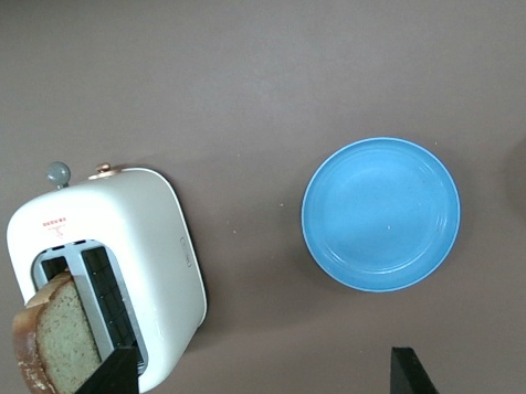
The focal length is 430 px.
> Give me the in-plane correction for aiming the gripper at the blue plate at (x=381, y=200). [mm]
right by 124 mm, up by 20 mm
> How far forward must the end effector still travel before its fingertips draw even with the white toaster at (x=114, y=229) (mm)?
245 mm
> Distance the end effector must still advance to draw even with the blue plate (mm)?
391 mm
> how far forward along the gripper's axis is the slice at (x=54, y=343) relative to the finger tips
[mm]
203 mm
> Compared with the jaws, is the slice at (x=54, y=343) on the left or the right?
left
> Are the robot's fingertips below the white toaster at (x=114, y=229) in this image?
yes
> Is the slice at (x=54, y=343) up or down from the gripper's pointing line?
down
